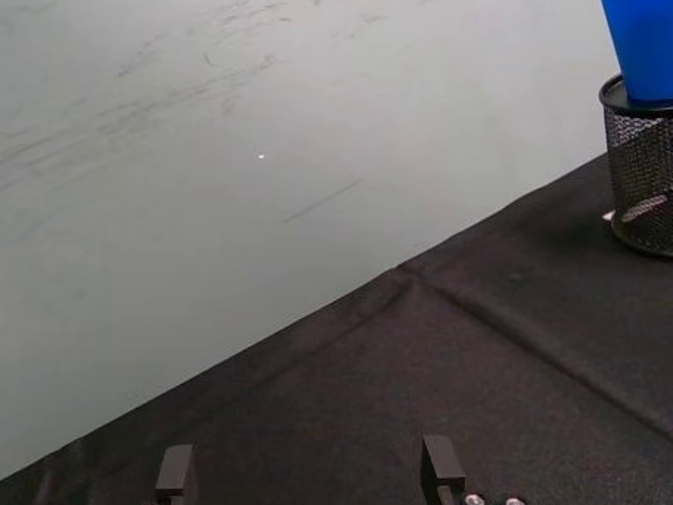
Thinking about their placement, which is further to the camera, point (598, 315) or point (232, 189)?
point (232, 189)

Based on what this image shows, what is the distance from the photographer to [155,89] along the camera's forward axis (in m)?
0.618

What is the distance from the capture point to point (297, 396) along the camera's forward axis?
1.207ft

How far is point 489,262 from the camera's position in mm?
424

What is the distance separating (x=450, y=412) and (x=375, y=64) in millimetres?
512

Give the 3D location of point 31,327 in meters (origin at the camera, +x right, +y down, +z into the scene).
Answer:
(-0.352, 0.086, 0.645)

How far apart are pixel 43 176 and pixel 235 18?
0.894ft

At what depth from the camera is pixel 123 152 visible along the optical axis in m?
0.626

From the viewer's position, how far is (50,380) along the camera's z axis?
2.217ft

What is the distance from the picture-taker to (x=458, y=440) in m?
0.300

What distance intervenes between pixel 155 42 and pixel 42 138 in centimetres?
15.9

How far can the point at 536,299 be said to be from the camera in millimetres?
373

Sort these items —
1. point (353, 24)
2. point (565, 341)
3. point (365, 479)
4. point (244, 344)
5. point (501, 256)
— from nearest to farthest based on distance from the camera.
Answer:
point (365, 479)
point (565, 341)
point (501, 256)
point (353, 24)
point (244, 344)

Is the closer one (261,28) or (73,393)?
(261,28)

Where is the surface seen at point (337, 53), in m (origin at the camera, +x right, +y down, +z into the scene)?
(0.000, -0.239, 0.693)

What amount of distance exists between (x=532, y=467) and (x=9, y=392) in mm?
614

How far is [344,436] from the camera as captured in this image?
12.88 inches

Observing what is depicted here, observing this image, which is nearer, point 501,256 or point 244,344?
point 501,256

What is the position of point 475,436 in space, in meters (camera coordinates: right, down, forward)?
(0.069, 0.091, 0.299)

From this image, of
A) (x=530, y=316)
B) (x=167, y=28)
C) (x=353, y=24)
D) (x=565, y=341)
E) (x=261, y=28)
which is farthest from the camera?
(x=353, y=24)

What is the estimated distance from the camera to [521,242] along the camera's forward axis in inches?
16.95

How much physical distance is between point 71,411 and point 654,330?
64.3 centimetres

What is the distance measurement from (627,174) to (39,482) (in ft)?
1.394
